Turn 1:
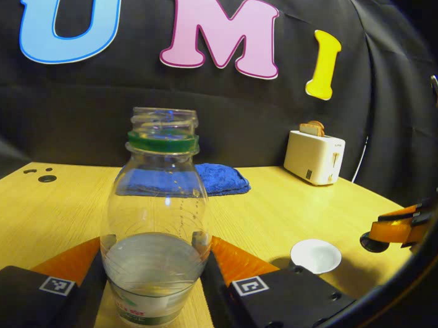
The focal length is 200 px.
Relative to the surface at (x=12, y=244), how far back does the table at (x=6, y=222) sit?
2.7 centimeters.
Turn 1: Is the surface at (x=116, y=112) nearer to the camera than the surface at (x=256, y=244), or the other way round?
The surface at (x=256, y=244).
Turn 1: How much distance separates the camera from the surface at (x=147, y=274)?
8.3 centimeters.
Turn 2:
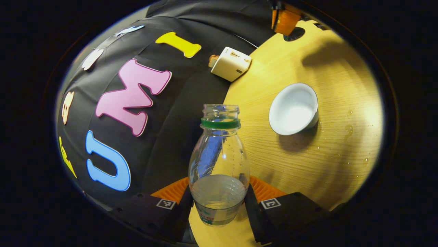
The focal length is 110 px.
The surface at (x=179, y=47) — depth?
42.2 centimeters.
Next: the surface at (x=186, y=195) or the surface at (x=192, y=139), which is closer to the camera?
The surface at (x=186, y=195).
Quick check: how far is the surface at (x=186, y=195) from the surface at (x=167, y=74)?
51.7 centimeters.
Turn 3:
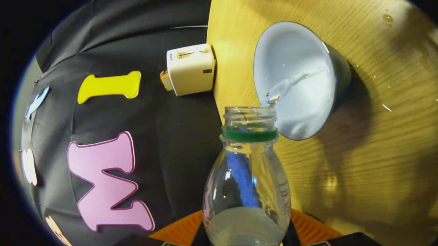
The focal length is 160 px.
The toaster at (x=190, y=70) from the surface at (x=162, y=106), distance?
18.3 centimeters.
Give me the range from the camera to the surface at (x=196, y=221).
9.8 centimeters.
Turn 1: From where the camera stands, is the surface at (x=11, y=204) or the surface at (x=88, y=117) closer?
The surface at (x=11, y=204).
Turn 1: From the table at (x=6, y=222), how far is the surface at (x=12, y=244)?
6.3 centimeters.
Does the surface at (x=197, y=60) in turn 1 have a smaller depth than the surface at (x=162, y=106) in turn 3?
Yes.
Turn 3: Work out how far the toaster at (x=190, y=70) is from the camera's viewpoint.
44.8 centimeters.
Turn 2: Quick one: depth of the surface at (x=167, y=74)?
41.0 centimeters.
